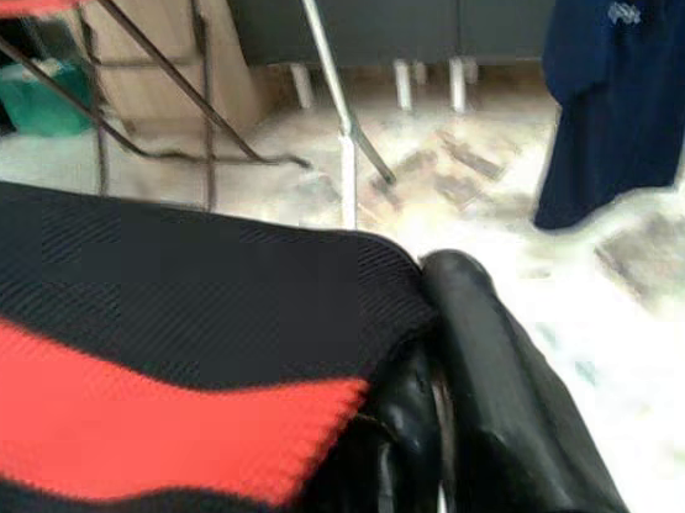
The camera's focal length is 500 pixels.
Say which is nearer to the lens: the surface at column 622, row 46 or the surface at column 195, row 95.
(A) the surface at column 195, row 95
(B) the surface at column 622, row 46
B
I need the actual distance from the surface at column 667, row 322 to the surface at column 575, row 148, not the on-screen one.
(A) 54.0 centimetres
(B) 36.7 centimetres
B
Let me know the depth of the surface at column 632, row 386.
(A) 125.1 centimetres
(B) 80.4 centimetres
B
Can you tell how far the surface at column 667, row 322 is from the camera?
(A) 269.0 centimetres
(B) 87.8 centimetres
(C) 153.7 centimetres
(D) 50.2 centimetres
B
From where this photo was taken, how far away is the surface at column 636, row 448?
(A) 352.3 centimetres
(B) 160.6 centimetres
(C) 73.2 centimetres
C
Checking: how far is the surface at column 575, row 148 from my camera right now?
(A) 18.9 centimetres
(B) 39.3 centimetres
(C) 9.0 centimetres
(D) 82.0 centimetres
D
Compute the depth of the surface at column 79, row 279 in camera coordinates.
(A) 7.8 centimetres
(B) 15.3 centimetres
A
